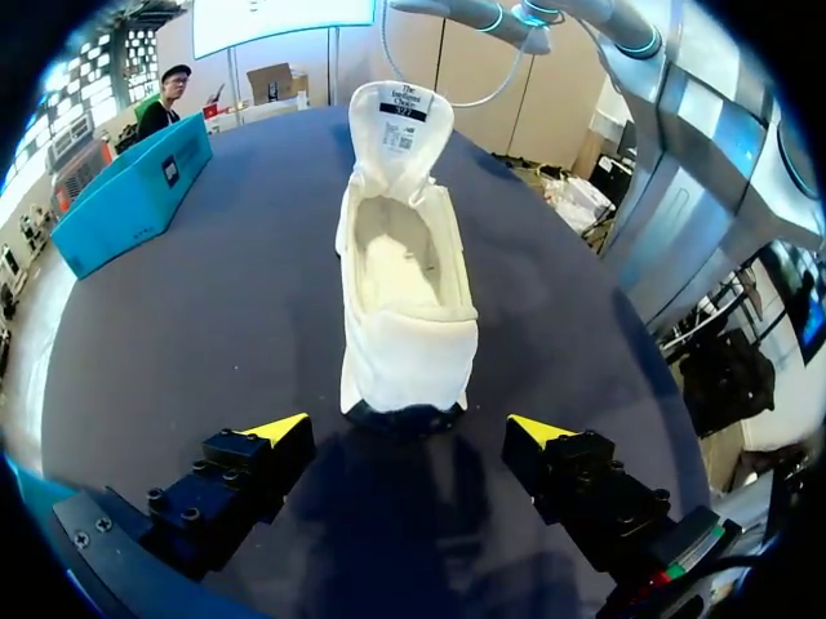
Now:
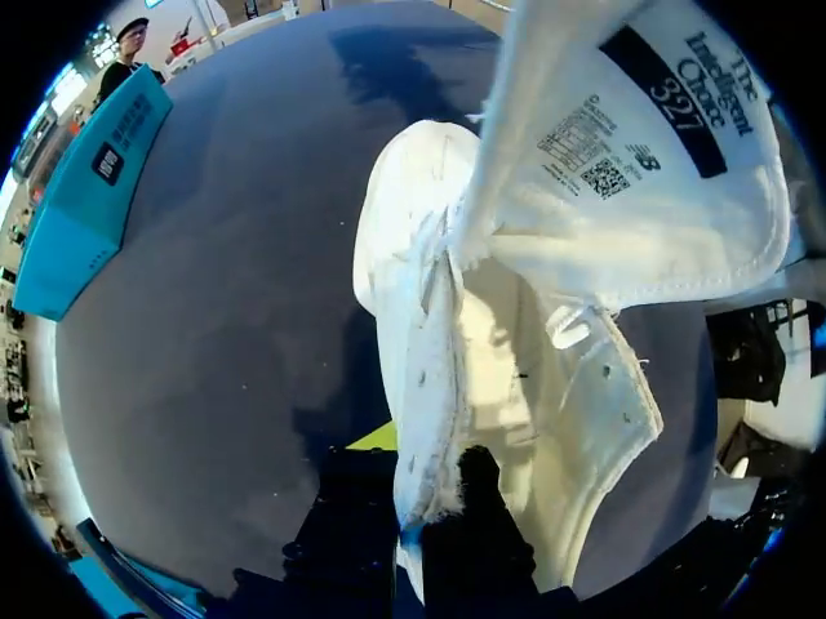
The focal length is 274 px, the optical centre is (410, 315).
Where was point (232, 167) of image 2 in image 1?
[262, 195]
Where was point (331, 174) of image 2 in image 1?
[323, 203]
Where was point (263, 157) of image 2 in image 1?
[283, 192]
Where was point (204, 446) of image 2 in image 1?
[195, 338]
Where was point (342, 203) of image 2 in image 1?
[328, 215]
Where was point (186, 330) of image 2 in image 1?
[212, 270]
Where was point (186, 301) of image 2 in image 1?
[217, 256]
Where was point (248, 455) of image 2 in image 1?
[229, 340]
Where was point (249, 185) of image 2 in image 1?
[273, 204]
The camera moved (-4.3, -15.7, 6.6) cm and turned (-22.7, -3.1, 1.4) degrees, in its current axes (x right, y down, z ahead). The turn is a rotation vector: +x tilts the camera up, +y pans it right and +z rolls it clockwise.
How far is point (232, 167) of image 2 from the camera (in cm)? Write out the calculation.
In image 1: (262, 195)
Lens distortion: too large to triangulate
Depth by eye ≈ 19.6 cm
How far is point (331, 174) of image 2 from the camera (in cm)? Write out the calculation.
In image 1: (323, 203)
Lens distortion: too large to triangulate
Depth by eye ≈ 19.2 cm
